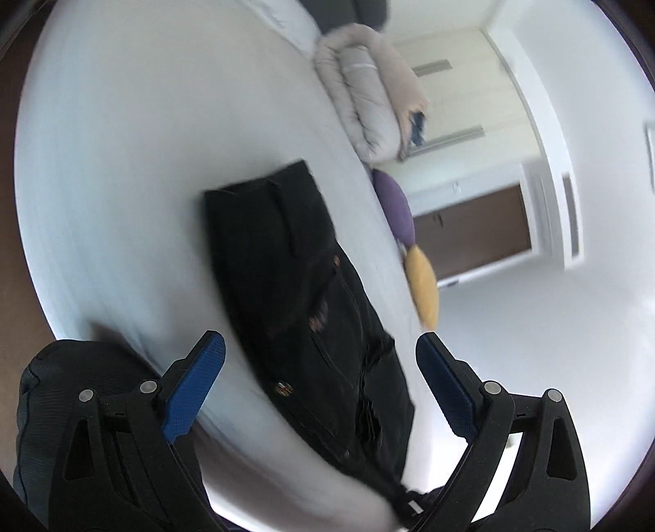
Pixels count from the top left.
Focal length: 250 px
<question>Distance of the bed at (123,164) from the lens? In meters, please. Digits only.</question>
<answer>0.12</answer>
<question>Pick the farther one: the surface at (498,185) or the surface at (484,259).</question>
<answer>surface at (484,259)</answer>
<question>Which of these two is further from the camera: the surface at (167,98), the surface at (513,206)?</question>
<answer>surface at (513,206)</answer>
